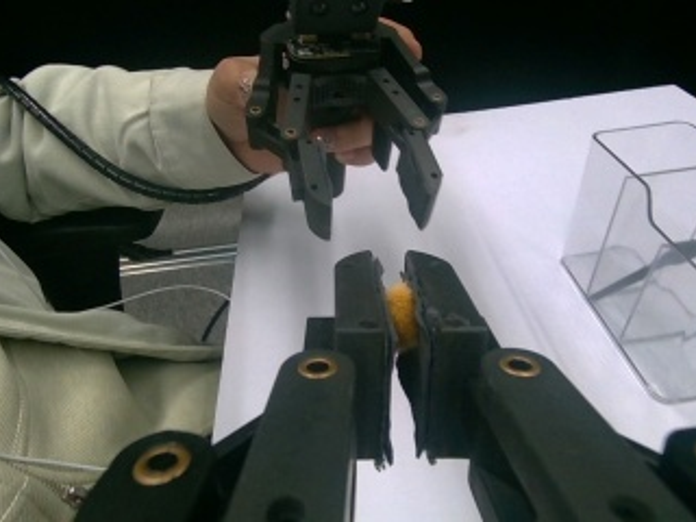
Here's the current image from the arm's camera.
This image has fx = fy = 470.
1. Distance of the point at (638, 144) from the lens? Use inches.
11.5
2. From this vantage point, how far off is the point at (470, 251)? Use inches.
14.5
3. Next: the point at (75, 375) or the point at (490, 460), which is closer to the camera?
point at (490, 460)
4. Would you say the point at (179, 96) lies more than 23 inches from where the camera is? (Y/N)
N
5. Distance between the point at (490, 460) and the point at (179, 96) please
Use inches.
13.3
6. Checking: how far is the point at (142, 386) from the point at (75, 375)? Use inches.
2.3
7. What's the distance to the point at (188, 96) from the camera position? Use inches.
13.3
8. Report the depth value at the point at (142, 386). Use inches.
14.1
